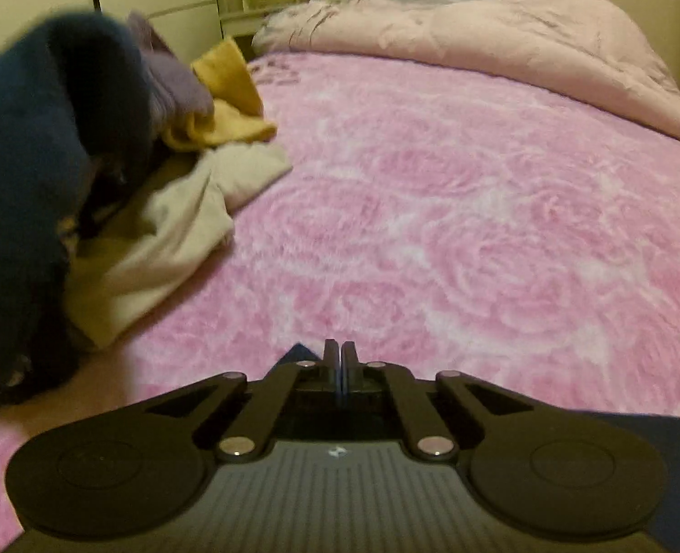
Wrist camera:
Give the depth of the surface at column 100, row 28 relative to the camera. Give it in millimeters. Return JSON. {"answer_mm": 104}
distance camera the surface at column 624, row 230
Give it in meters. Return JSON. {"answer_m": 0.262}
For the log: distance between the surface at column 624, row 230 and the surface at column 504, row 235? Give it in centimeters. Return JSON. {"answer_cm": 16.5}
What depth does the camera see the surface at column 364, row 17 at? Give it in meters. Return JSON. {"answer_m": 0.763}
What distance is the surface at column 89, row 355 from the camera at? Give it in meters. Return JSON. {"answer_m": 0.171}
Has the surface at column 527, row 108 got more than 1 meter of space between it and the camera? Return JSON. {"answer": false}
